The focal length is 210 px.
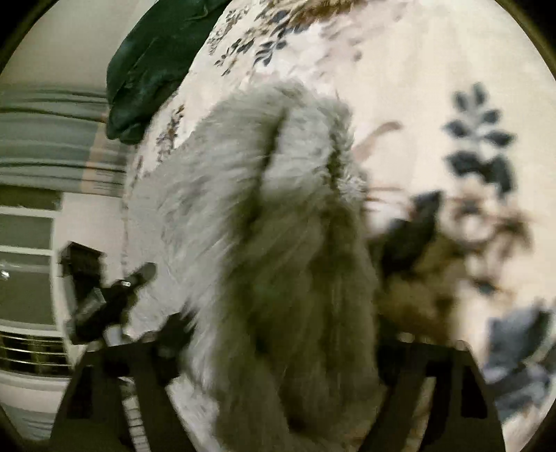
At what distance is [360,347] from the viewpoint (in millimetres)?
70

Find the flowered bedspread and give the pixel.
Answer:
(399, 87)

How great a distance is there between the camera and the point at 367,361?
6.5 cm

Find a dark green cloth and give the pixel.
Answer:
(149, 70)

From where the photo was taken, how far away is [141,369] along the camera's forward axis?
0.05 metres

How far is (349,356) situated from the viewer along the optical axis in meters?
0.07

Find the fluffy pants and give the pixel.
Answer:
(261, 208)
